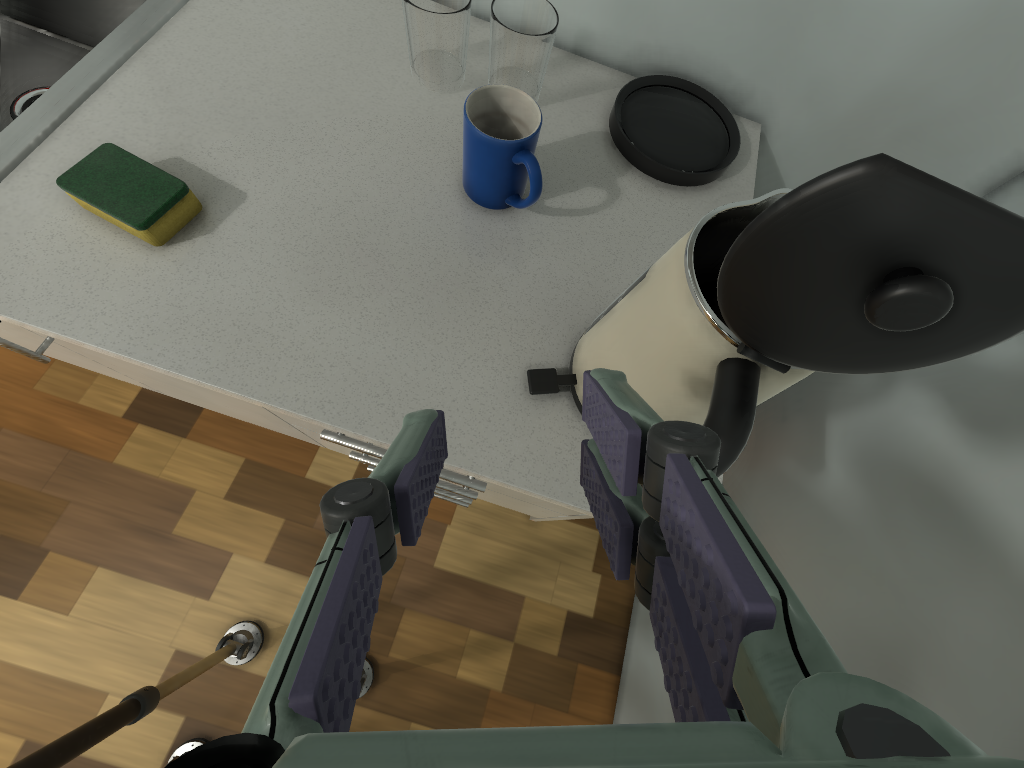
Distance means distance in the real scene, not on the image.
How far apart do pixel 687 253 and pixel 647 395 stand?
11.0cm

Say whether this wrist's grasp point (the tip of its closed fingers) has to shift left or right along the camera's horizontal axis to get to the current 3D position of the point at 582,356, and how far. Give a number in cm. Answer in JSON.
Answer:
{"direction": "right", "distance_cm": 6.7}

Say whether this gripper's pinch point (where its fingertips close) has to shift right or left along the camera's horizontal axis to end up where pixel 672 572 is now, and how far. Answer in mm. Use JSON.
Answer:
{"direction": "right", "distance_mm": 33}

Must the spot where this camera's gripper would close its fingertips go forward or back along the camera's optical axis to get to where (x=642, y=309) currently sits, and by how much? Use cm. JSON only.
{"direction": "forward", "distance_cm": 16.3}

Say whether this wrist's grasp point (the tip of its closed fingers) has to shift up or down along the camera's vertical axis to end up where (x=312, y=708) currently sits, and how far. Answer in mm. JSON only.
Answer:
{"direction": "down", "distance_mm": 19}

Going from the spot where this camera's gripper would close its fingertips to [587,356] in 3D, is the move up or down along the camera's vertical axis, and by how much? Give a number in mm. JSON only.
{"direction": "up", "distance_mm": 48}

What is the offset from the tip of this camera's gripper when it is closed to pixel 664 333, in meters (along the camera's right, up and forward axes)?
(0.101, 0.056, 0.143)

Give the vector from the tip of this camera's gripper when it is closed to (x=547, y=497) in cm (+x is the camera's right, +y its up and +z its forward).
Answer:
(3.3, -8.4, 25.5)

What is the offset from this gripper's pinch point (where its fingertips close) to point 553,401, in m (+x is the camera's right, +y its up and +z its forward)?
(0.042, 0.005, 0.286)

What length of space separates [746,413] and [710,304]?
0.202 metres

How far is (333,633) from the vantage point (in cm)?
6.1

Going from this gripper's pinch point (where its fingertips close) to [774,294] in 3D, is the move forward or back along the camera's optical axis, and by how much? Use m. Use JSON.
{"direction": "forward", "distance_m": 0.058}

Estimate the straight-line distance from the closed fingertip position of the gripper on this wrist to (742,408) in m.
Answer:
0.159

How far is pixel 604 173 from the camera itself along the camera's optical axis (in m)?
0.529

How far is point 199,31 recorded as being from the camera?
1.663 feet

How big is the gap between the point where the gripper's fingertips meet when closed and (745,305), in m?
0.146

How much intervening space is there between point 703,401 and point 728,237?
130mm

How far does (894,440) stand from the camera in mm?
618

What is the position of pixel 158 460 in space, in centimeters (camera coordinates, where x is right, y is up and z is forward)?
(-100.3, -21.7, 115.5)

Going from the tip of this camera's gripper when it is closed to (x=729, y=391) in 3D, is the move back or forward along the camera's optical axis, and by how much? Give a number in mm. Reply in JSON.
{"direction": "forward", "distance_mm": 103}
